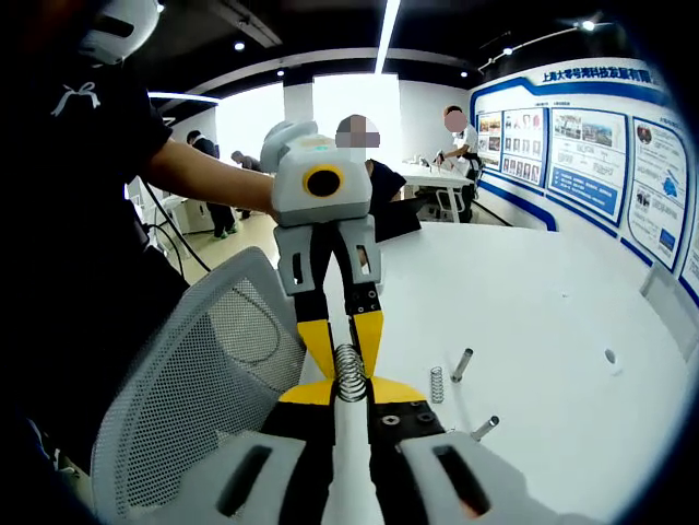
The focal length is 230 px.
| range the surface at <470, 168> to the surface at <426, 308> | 2.485 m |
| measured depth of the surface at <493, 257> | 0.565 m |
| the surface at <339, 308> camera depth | 0.416 m |
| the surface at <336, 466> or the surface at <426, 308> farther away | The surface at <426, 308> |
